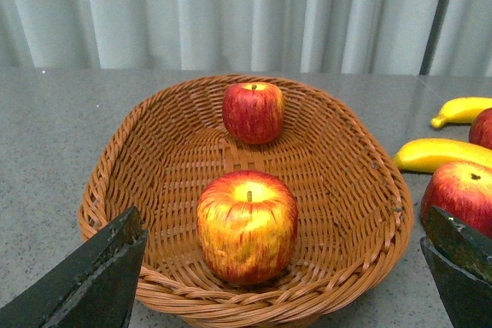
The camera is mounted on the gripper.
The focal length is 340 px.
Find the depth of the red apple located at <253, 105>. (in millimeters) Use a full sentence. The red apple located at <253, 105> has a depth from the camera of 358 millimeters.
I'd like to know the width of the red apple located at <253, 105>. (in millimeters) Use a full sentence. The breadth of the red apple located at <253, 105> is about 68 millimeters.
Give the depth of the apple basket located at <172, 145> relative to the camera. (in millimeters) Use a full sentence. The z-distance from the camera to the apple basket located at <172, 145> is 391 millimeters.
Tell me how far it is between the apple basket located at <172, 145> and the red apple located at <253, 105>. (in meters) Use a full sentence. The estimated distance from the red apple located at <253, 105> to the apple basket located at <172, 145> is 0.107 meters.
